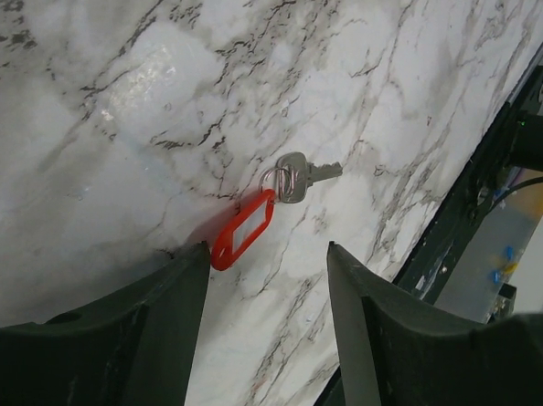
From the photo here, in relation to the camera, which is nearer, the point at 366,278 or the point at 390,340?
the point at 390,340

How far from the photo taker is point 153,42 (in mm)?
114

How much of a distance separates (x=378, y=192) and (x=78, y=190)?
0.19m

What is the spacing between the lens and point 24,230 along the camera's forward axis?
105 millimetres

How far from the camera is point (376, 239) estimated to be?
0.874ft

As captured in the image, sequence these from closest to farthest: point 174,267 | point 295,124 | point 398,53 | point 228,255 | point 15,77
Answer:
point 15,77 → point 174,267 → point 228,255 → point 295,124 → point 398,53

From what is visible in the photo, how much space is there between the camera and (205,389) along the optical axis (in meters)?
0.18

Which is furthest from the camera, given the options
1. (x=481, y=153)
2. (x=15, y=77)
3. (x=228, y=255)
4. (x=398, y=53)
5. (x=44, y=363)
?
(x=481, y=153)

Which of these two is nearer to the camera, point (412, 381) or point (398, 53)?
point (412, 381)

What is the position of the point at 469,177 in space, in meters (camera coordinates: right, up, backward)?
(0.212, 0.027, -0.375)

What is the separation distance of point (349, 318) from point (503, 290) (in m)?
0.82

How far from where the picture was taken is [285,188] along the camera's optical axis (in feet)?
0.57

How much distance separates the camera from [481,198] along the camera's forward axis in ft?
1.33

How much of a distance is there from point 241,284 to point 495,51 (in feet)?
1.04

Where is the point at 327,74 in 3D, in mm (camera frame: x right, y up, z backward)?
(27, 63, -174)

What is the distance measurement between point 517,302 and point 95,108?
2.52 m

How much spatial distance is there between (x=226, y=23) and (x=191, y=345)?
115mm

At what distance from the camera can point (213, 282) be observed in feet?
0.54

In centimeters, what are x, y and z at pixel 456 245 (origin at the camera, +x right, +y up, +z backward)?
(21.9, -5.1, -41.3)

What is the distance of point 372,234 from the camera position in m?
0.26

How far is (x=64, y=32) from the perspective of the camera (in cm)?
9.8

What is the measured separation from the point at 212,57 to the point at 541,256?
8.626ft
